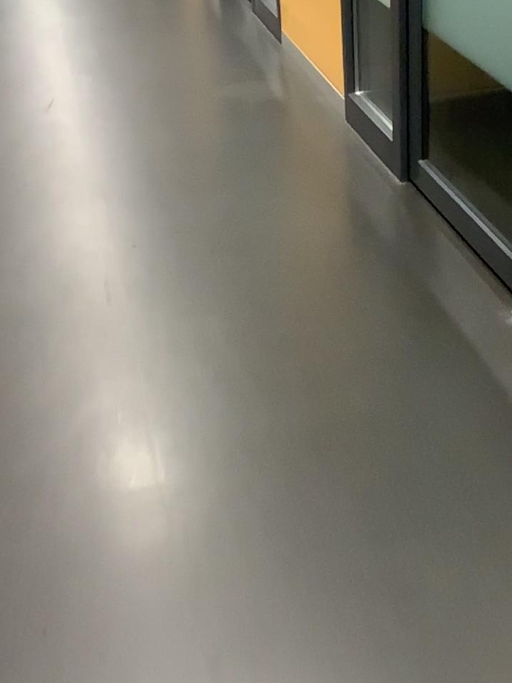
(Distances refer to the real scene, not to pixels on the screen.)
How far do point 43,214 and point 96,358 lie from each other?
92 centimetres

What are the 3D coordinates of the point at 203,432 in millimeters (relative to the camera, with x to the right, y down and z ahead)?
(-113, 196, 2456)

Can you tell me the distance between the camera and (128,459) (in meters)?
2.39

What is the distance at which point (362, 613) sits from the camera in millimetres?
1952

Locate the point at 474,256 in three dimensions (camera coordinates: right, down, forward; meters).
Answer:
(0.60, -0.23, 3.04)

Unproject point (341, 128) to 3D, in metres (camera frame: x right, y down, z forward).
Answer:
(0.30, -0.76, 3.99)

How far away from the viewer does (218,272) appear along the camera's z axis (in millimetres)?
3089

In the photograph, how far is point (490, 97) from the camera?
378 centimetres

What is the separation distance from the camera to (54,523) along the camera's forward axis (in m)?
2.24

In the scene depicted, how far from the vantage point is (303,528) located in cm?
216

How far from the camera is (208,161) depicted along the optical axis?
3.81 meters

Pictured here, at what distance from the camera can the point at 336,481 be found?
2.28 meters

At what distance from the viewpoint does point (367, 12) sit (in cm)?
361
